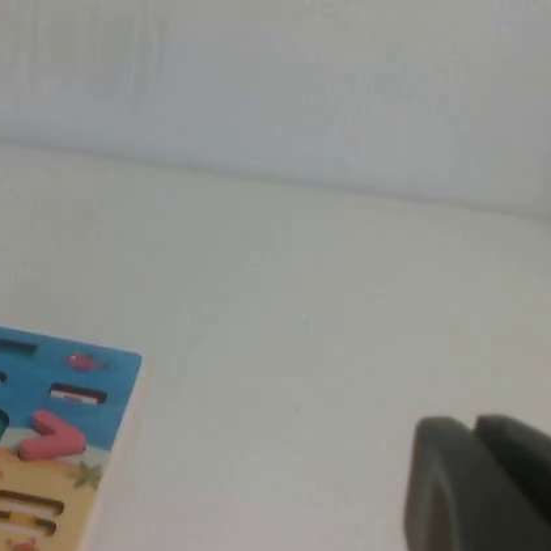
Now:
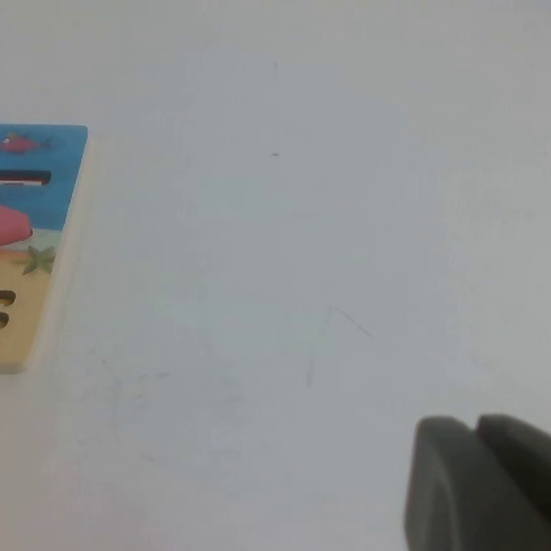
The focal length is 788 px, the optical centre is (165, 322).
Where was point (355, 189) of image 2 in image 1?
[361, 455]
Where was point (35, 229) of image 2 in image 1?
[88, 446]
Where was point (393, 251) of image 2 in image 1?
[387, 522]
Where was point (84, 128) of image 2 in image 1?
[139, 356]
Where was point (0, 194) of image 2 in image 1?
[62, 407]
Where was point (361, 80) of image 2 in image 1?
[378, 351]
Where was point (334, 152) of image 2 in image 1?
[347, 416]
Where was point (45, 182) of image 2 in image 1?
[100, 401]
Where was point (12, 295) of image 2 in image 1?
[61, 505]
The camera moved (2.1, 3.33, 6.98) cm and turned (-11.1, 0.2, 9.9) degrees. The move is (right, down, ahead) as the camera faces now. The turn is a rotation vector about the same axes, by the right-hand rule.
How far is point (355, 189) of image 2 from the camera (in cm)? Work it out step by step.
In image 1: (361, 455)
Lens distortion: small
With the camera's turn undone = (361, 455) rotated by (11.1, -0.2, -9.9) degrees = (363, 267)
Shift in y = 267 - 189 = 78 px
Pixels from centre = 267 - 322 = -55 px
Depth = (focal length * move down - pixels from centre * move ahead) / shift = (788 * 3.33 - (-55) * 6.98) / 78 = (2624.04 - (-383.9)) / 78 = 3007.94 / 78 = 38.6 cm
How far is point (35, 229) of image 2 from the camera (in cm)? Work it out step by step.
In image 1: (88, 446)
Lens distortion: small
With the camera's turn undone = (88, 446) rotated by (11.1, -0.2, -9.9) degrees = (95, 305)
Shift in y = 305 - 229 = 76 px
Pixels from centre = 305 - 322 = -17 px
Depth = (focal length * move down - pixels from centre * move ahead) / shift = (788 * 3.33 - (-17) * 6.98) / 76 = (2624.04 - (-118.66)) / 76 = 2742.7 / 76 = 36.1 cm
